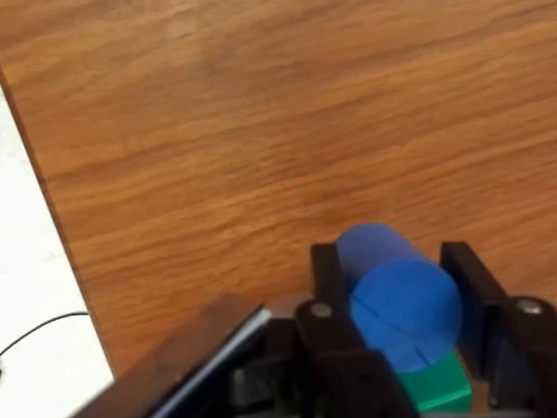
Please tell me the depth of pixel (414, 274) as seen from the camera. [inches] Leave out the unit. 6.0
Estimate, in the real 3D scene, the distance from pixel (97, 163) to pixel (181, 2). [inches] Leave out the unit. 2.7
Compute the depth of pixel (181, 2) in camera coordinates. [inches] Leave out the unit. 8.9
Would you say pixel (234, 67) or pixel (473, 309) is farther from the camera? pixel (234, 67)
How far apart, point to point, are pixel (348, 386) and pixel (414, 274), in inches? Leave out the unit. 2.6
